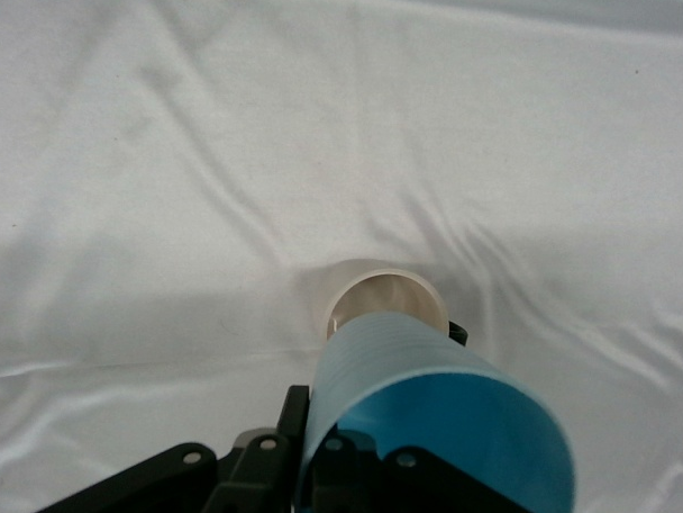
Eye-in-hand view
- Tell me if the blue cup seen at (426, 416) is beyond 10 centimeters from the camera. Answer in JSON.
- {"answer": true}
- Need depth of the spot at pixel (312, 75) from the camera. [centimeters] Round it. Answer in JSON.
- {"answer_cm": 36}
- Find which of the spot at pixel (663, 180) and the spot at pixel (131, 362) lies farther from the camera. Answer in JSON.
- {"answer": "spot at pixel (663, 180)"}
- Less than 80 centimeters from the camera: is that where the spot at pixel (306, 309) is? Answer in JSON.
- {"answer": true}
